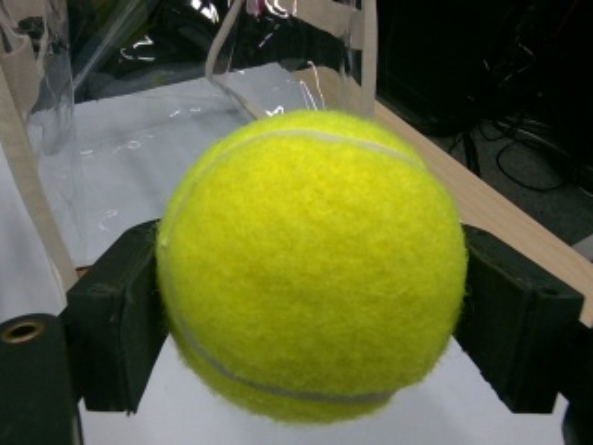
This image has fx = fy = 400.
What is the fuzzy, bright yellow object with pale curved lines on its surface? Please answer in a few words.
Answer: A tennis ball
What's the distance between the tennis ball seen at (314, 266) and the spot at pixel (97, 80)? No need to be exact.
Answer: 0.43m
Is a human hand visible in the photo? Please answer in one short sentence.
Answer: No, there is no human hand visible in the photo.
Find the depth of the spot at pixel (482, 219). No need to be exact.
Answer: 0.43m
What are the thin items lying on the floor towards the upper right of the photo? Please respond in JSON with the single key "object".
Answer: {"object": "cables"}
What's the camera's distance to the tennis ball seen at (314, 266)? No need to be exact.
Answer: 0.05m
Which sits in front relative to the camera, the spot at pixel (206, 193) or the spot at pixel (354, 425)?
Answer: the spot at pixel (206, 193)
